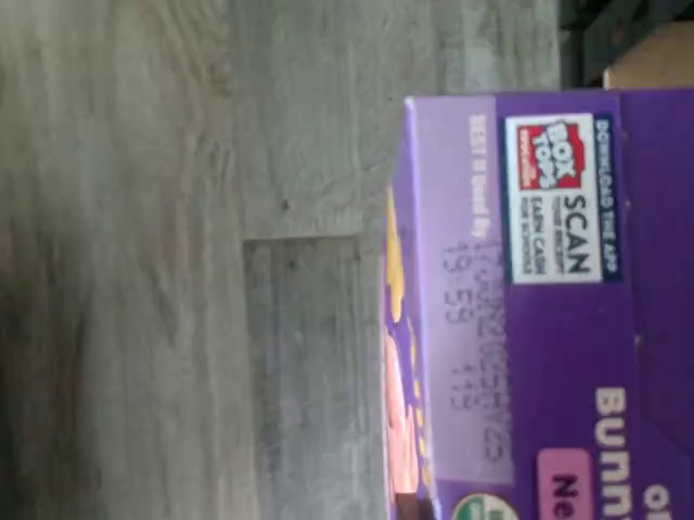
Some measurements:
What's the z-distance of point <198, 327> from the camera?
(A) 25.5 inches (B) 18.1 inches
(B)
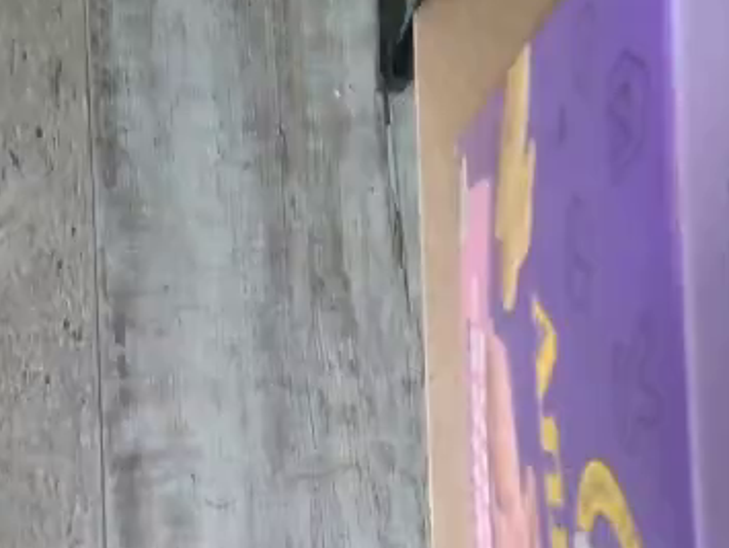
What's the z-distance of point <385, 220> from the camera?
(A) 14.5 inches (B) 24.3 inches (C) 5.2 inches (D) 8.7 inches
(A)
